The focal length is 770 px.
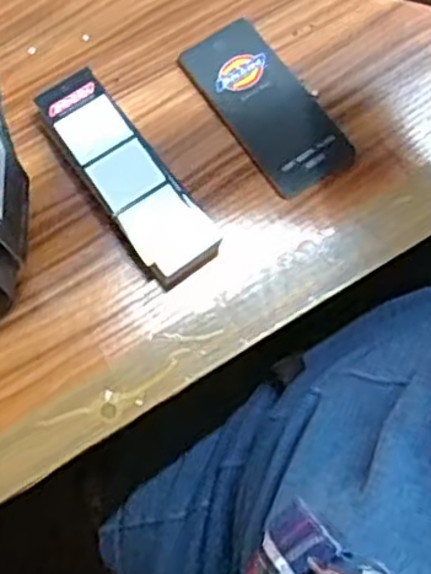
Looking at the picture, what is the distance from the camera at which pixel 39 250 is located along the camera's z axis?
0.421 metres

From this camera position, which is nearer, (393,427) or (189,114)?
(393,427)

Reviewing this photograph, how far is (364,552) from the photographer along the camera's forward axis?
0.252 metres

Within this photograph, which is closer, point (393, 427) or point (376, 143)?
point (393, 427)

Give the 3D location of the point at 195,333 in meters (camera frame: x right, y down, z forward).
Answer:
(-0.011, 0.024, 0.416)

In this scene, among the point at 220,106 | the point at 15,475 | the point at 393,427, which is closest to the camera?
the point at 393,427

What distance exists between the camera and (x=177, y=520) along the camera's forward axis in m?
0.500

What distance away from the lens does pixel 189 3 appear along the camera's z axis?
1.518ft

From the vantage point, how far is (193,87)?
0.450m

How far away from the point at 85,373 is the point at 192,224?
9.9 centimetres

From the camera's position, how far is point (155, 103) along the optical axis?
44.9cm

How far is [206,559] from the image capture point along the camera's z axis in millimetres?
474

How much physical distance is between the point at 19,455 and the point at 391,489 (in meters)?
0.203

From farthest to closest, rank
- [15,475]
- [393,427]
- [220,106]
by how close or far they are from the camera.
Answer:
[220,106] → [15,475] → [393,427]

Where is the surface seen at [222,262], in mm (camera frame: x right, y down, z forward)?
(3, -14, 426)

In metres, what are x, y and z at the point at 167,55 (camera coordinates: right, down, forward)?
(-0.029, -0.141, 0.456)

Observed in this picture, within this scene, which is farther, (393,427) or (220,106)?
(220,106)

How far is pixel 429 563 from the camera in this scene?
24.1 centimetres

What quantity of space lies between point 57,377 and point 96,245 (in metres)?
0.075

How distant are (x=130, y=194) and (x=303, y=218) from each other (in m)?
0.098

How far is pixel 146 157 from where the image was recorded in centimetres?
41.7

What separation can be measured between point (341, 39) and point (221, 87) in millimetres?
82
